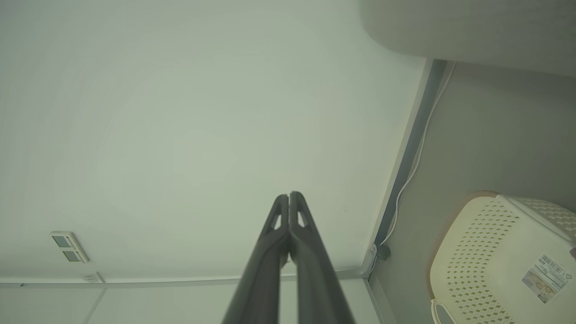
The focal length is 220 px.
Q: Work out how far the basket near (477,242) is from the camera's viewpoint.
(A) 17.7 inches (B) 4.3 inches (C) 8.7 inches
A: A
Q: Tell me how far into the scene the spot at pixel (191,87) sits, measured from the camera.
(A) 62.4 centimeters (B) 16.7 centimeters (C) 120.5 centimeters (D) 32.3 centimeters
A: A
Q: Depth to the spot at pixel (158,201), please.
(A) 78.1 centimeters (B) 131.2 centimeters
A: A
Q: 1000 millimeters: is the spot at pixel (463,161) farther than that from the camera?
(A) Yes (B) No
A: B
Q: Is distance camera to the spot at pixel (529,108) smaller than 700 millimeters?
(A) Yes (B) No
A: A
